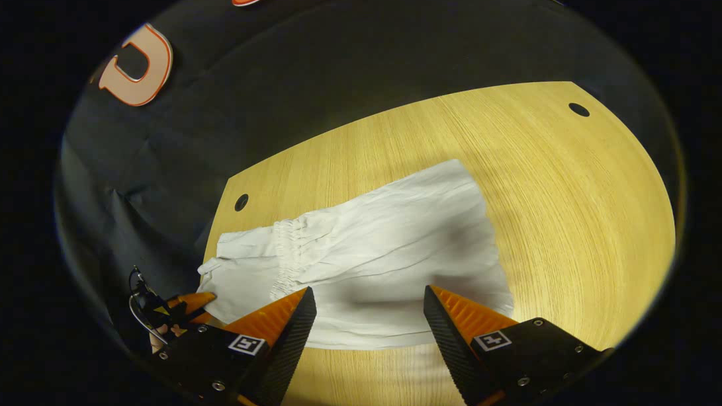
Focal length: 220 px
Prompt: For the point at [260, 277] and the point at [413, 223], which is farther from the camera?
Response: point at [260, 277]

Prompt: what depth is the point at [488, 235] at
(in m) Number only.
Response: 0.203

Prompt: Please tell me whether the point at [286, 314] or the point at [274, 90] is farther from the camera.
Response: point at [274, 90]

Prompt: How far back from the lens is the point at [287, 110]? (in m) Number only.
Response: 0.419

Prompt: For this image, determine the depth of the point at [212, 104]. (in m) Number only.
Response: 0.347

